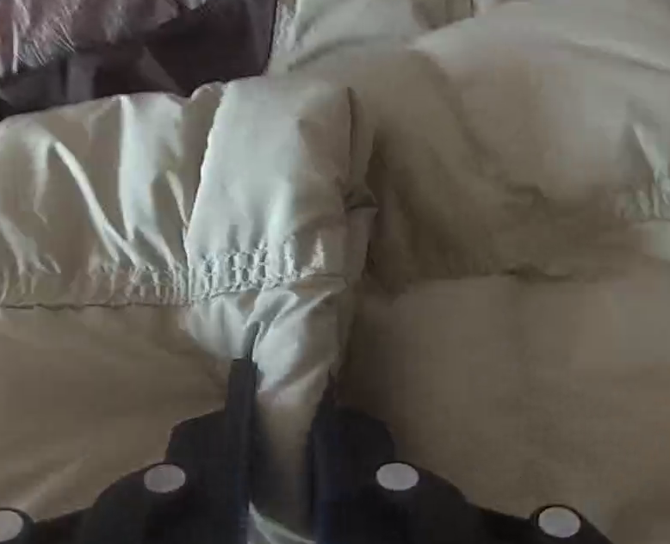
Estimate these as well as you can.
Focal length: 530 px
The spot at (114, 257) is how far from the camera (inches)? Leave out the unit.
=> 5.2
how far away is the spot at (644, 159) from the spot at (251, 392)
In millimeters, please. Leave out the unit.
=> 117
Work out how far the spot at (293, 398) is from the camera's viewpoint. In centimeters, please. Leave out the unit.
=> 10.3
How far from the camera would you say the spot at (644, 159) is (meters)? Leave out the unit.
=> 0.125
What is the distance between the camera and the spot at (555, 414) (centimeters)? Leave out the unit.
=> 12.4
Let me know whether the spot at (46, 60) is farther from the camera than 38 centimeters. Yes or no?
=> No.
